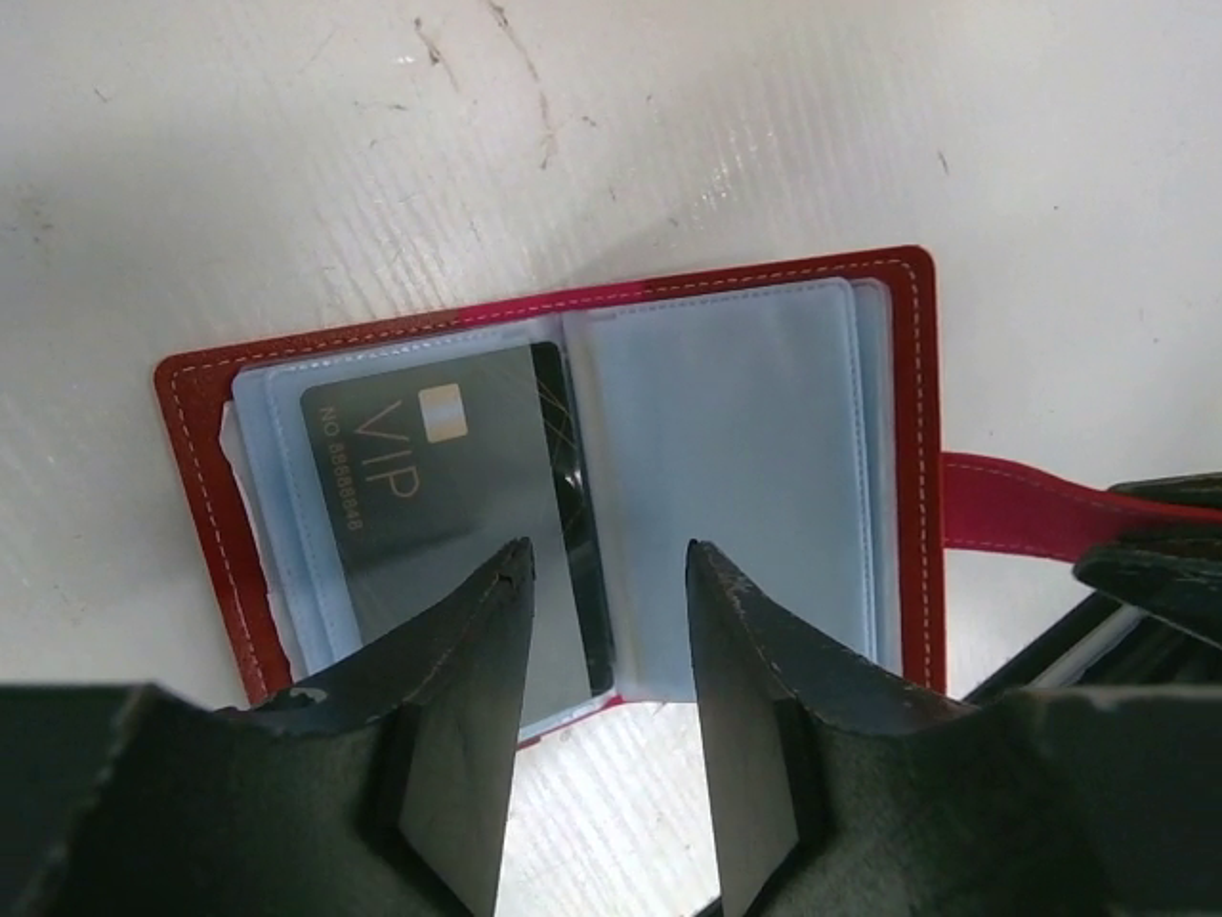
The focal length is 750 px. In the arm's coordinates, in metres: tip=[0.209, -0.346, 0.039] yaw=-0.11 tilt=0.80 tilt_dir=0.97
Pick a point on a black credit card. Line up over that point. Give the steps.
Black credit card: pixel (443, 501)
Where the gripper would land: (566, 530)
Error right in the image ≈ -0.027 m
Error up in the image ≈ 0.010 m
Image right, in the arm's axes = (cos(yaw), sin(yaw)) = (cos(-0.11), sin(-0.11)) = (0.994, -0.110)
Image up, in the arm's axes = (-sin(yaw), cos(yaw)) = (0.110, 0.994)
Move = error right × image right + error up × image up = -0.027 × (0.994, -0.110) + 0.010 × (0.110, 0.994) = (-0.026, 0.013) m
Goal = tip + move = (0.209, -0.346) + (-0.026, 0.013) = (0.183, -0.333) m
Length of the move = √((-0.026)² + 0.013²) = 0.029 m
Already lined up (within 0.02 m)? 0.029 ≥ 0.02, so no
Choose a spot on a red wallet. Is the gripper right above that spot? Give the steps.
Red wallet: pixel (191, 476)
Where the gripper would land: (566, 530)
Error right in the image ≈ -0.073 m
Error up in the image ≈ 0.018 m
Image right, in the arm's axes = (cos(yaw), sin(yaw)) = (cos(-0.11), sin(-0.11)) = (0.994, -0.110)
Image up, in the arm's axes = (-sin(yaw), cos(yaw)) = (0.110, 0.994)
Move = error right × image right + error up × image up = -0.073 × (0.994, -0.110) + 0.018 × (0.110, 0.994) = (-0.071, 0.026) m
Goal = tip + move = (0.209, -0.346) + (-0.071, 0.026) = (0.138, -0.320) m
Length of the move = √((-0.071)² + 0.026²) = 0.076 m
Lined up (within 0.02 m)? 0.076 ≥ 0.02, so no
